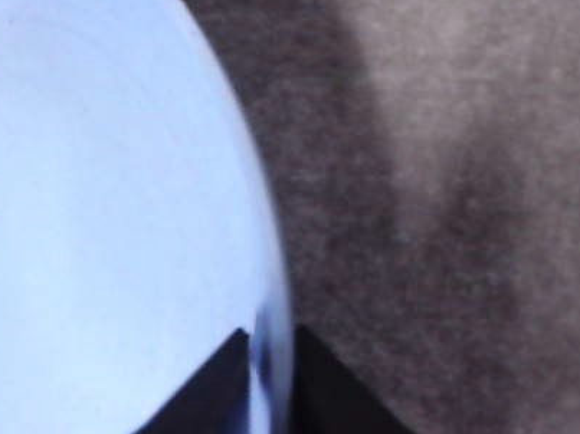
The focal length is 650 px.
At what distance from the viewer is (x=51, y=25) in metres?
0.147

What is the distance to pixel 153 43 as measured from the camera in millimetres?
132

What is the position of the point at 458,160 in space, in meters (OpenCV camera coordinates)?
(0.029, -0.010, 0.111)

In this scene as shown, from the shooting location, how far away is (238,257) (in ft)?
0.417

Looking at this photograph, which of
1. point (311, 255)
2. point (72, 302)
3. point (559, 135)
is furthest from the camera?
point (72, 302)

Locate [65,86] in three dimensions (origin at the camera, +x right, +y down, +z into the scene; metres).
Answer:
(-0.052, -0.030, 0.148)

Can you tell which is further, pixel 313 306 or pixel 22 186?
pixel 22 186

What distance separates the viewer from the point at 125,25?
13.5 cm

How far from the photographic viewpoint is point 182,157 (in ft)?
0.436

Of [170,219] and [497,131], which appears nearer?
[497,131]

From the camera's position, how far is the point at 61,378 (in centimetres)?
15.5

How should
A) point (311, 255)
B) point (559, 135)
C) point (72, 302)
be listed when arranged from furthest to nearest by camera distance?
point (72, 302) > point (311, 255) > point (559, 135)

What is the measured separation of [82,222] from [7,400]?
0.053 meters

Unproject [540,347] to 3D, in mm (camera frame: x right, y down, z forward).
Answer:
(40, 21, 107)

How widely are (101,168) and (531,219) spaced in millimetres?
90

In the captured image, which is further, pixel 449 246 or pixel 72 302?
pixel 72 302

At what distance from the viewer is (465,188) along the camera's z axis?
0.364 feet

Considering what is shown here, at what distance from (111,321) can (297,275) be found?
47 mm

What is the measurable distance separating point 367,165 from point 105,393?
0.264 ft

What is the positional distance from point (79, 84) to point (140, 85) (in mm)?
19

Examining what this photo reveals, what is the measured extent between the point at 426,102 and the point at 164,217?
0.059m

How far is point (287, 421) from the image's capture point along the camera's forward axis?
0.113m

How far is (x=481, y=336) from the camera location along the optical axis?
0.366ft
